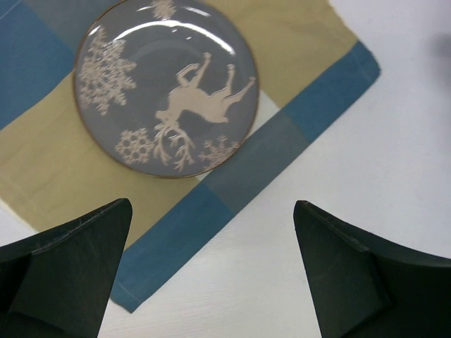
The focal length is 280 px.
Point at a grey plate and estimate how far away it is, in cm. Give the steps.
Location: (166, 88)
Edges: (74, 88), (257, 88)
Size in the image = 257 − 74 = 183 px
Physical size ≈ 21.2 cm
Distance = focal length × physical size ÷ size in the image = 280 × 21.2 ÷ 183 = 32.4 cm
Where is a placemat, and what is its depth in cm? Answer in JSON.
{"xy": [315, 67], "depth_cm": 36.3}
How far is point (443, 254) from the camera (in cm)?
42.9
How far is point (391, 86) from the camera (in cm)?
38.9
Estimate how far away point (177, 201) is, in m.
0.342
